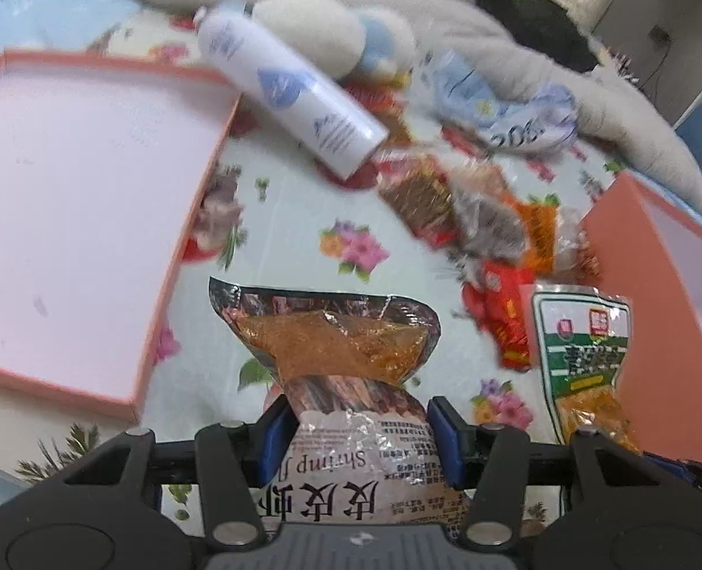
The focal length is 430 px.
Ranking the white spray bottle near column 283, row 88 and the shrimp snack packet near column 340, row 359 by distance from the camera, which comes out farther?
the white spray bottle
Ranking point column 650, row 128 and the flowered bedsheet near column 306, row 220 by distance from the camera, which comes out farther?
point column 650, row 128
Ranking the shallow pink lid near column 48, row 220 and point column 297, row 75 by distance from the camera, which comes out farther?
point column 297, row 75
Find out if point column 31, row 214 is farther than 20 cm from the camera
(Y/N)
Y
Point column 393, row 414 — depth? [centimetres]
12.6 cm
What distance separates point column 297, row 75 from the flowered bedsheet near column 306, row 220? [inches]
5.2 in
